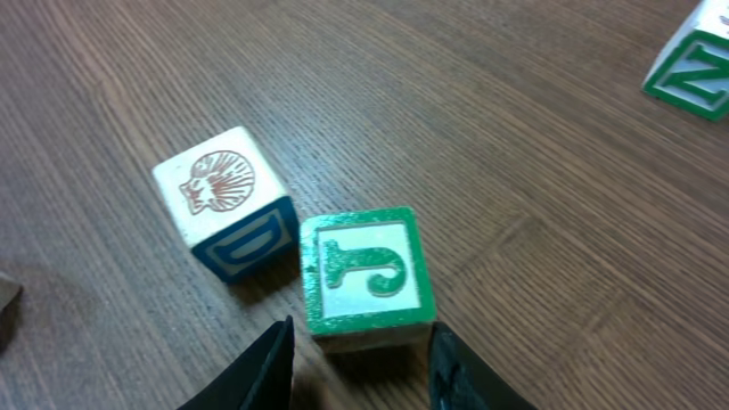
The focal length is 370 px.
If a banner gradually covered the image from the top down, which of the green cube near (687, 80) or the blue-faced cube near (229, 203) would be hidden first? The green cube
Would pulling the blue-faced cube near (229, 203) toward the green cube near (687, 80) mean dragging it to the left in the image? No
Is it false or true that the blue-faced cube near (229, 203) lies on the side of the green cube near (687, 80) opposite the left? False
